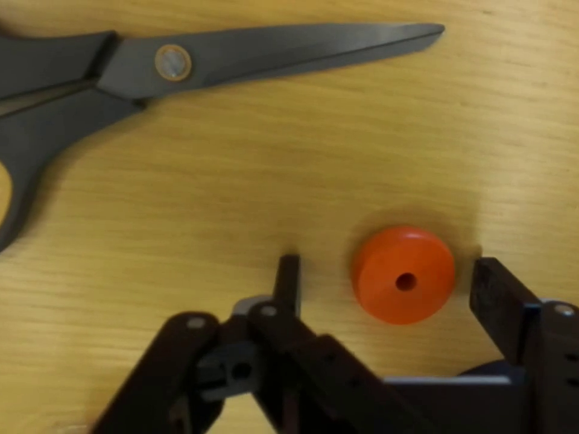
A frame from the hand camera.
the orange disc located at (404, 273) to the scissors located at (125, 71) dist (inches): 4.4
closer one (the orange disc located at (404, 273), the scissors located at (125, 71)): scissors
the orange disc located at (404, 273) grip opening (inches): 1.5
